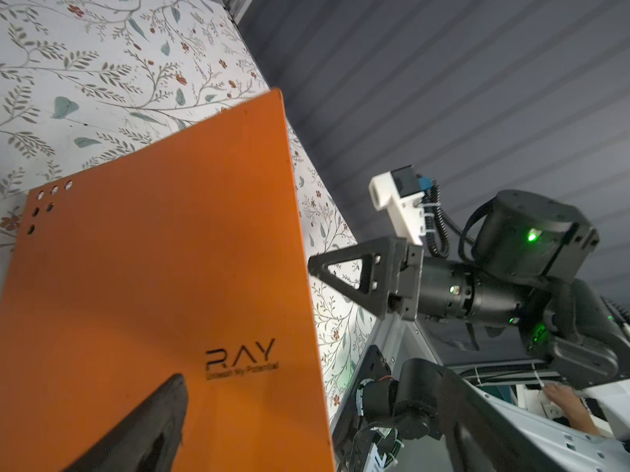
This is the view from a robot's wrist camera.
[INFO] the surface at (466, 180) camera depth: 531 millimetres
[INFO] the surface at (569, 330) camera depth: 212 millimetres
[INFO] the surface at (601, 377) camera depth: 212 millimetres
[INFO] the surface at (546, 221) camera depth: 196 millimetres
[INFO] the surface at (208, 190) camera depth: 155 millimetres
